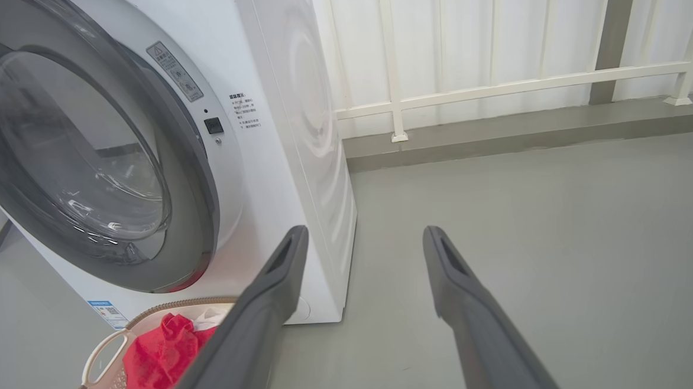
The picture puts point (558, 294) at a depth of 0.594 metres.
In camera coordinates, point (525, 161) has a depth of 1.118 metres.
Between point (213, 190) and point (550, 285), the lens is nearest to point (213, 190).
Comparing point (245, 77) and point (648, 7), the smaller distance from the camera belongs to point (245, 77).
